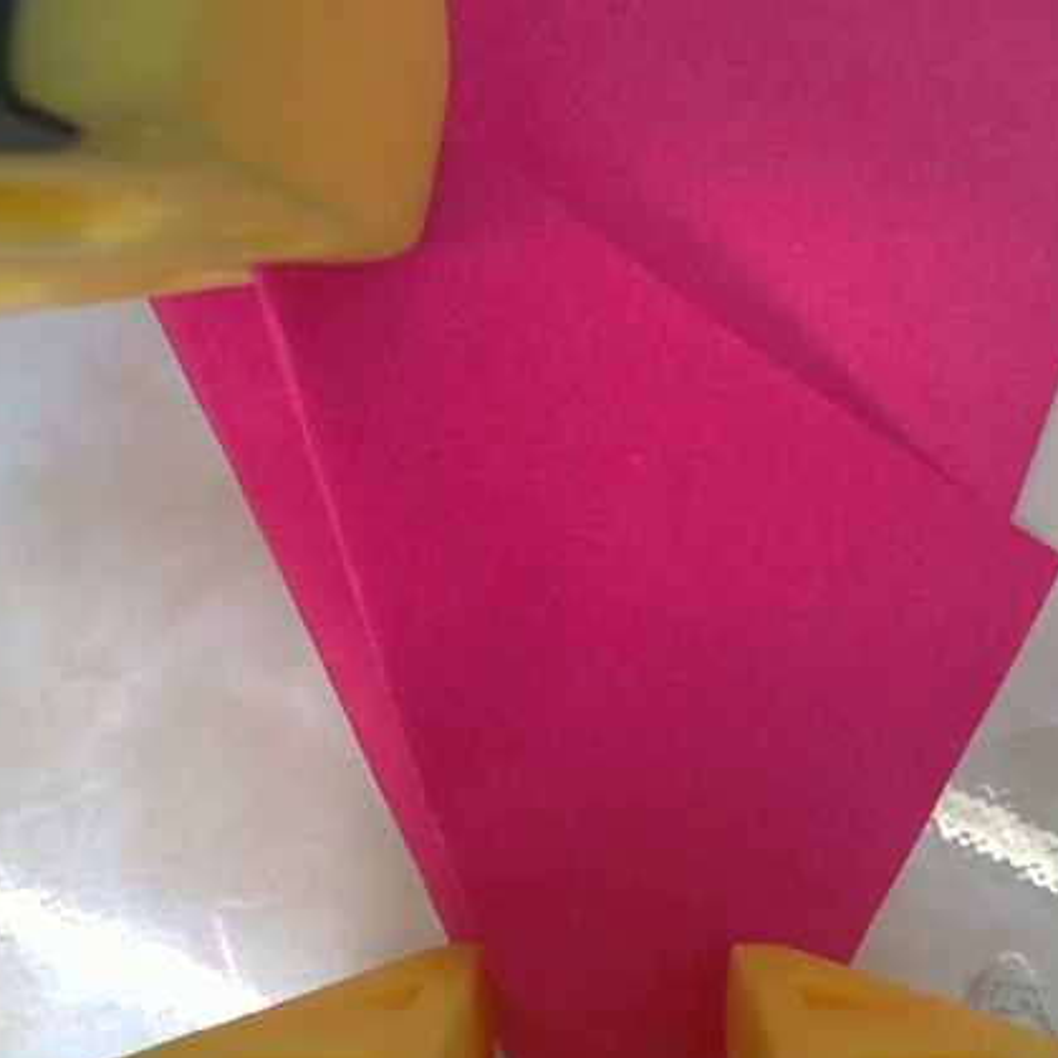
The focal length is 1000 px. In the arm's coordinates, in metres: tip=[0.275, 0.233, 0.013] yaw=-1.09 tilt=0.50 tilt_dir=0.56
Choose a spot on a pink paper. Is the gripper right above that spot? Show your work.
Pink paper: at (885, 188)
Spot straight below the gripper: (613, 991)
Offset right in the image ≈ 0.027 m
Offset up in the image ≈ 0.075 m
Image right, in the arm's axes = (cos(yaw), sin(yaw)) = (cos(-1.09), sin(-1.09)) = (0.462, -0.887)
Image up, in the arm's axes = (-sin(yaw), cos(yaw)) = (0.887, 0.462)
Move = offset right * image right + offset up * image up = 0.027 * (0.462, -0.887) + 0.075 * (0.887, 0.462) = (0.079, 0.011) m
Target = tip + move = (0.275, 0.233) + (0.079, 0.011) = (0.354, 0.244) m
Length of the move = sqrt(0.079^2 + 0.011^2) = 0.080 m
Lined up (within 0.02 m)? 0.080 >= 0.02, so no
